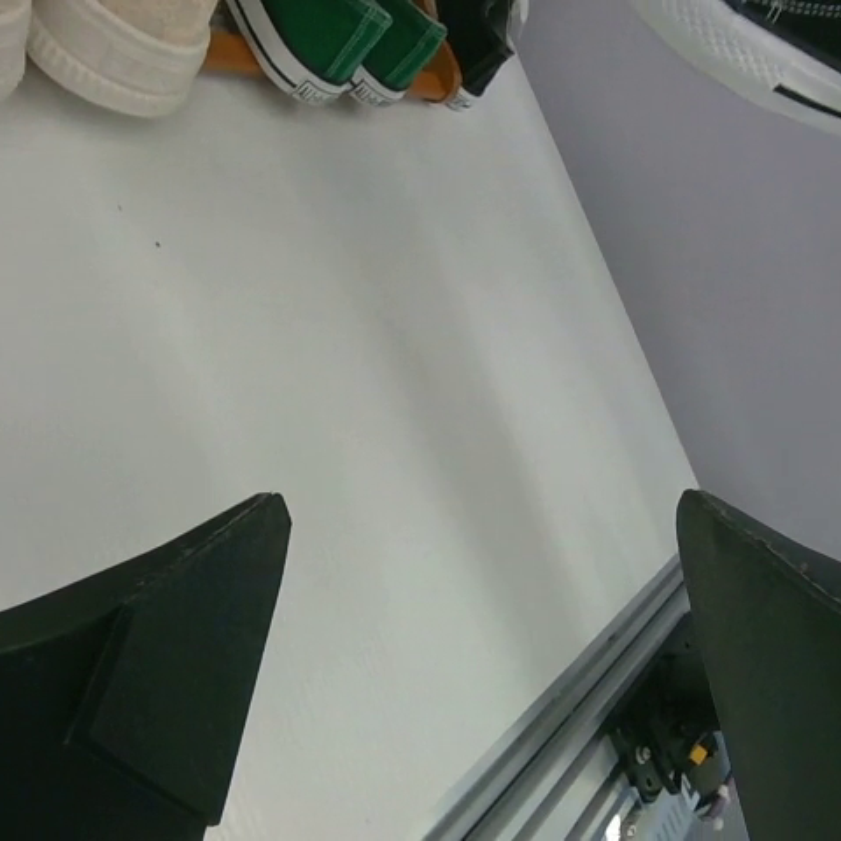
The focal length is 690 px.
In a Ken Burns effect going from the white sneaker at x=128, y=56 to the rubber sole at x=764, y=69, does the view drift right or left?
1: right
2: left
1
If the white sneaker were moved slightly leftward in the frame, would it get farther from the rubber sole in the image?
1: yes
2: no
1
